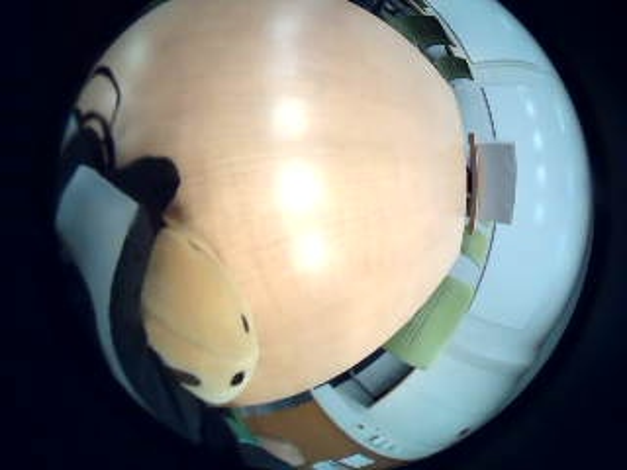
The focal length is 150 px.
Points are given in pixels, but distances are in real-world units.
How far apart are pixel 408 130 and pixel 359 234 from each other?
3.63 inches

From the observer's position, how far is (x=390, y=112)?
7.8 centimetres

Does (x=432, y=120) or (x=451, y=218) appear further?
(x=451, y=218)

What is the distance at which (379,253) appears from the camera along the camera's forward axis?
0.097m

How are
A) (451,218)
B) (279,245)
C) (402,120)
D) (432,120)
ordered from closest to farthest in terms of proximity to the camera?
(279,245), (402,120), (432,120), (451,218)

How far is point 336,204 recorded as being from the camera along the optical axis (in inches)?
2.82

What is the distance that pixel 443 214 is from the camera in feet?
0.488

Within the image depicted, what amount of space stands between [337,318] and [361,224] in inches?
2.52

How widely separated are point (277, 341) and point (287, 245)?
62 mm

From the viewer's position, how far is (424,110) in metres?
0.098

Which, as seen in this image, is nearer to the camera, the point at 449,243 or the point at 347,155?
the point at 347,155

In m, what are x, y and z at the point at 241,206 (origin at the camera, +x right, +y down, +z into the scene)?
(-0.029, -0.007, 0.051)

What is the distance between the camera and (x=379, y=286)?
0.106 metres

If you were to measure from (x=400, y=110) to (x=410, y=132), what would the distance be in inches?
0.75

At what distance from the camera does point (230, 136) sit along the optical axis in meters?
0.044

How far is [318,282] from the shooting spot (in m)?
0.075

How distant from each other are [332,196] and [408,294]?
147mm

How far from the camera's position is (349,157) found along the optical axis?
0.070 m

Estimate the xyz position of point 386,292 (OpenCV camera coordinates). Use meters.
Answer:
(0.059, 0.058, 0.114)

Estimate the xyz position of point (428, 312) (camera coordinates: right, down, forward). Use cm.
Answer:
(52.8, 41.8, 53.7)

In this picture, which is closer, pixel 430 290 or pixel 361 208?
pixel 361 208

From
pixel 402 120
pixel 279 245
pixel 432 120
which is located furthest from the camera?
pixel 432 120

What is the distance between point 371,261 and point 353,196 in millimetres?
46
